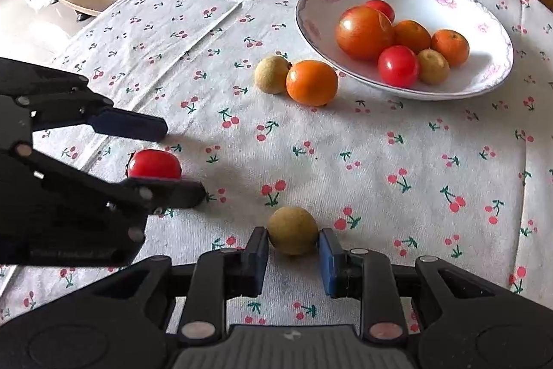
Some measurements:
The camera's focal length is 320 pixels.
Tapping the red cherry tomato at (397, 64) on its left edge sends it which way, toward the centre or away from the centre of the image?
1. away from the centre 2. toward the centre
=> 1
Suppose someone exchanges the positions of the red cherry tomato at (397, 64) and the small orange at (311, 81); where would the red cherry tomato at (397, 64) sit relative to the small orange at (311, 81) in the photo, left or right?
1. left 2. right
=> 1
